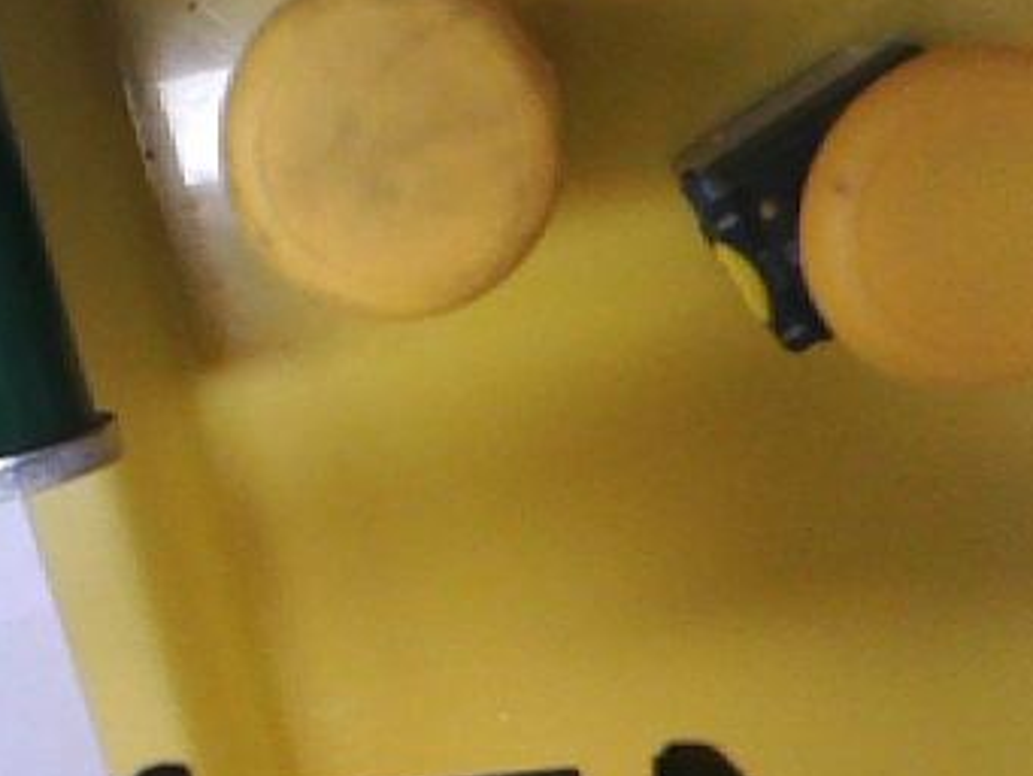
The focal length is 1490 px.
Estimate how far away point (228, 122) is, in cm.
16.4
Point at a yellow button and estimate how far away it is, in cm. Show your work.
Pixel: (979, 192)
Endpoints: (975, 46), (975, 380)
Apparent size = 380 - 46 = 334 px
Real size ≈ 3.7 cm
Distance = focal length × real size / apparent size = 1490 × 3.7 / 334 = 16.5 cm
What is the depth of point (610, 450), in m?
0.25
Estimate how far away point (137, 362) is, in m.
0.23
